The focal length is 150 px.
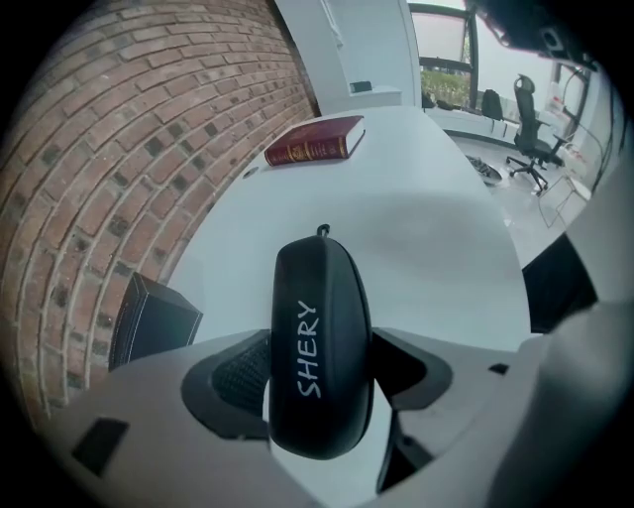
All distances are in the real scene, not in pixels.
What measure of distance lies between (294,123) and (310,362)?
3.507ft

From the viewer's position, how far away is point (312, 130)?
305 mm

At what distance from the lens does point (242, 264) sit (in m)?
0.206

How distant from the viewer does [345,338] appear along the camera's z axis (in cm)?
8.5

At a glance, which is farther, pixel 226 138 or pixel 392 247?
pixel 226 138

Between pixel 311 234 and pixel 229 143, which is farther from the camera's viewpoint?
pixel 229 143

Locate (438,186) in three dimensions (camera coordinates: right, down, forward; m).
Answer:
(0.167, -0.096, 0.166)

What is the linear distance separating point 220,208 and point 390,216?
1.301 feet

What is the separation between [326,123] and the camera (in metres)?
0.309

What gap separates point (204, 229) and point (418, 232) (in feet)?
1.426

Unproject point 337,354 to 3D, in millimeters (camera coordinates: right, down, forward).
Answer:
(11, 60, 79)

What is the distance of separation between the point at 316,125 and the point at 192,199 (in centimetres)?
38.7

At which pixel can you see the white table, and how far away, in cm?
(427,247), 13.3 cm

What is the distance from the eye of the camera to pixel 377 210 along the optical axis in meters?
0.176

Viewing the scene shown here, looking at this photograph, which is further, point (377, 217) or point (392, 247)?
point (377, 217)

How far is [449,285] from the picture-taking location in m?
0.109

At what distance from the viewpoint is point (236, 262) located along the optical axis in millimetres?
212

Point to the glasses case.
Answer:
(319,326)

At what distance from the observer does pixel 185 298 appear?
21.7 centimetres
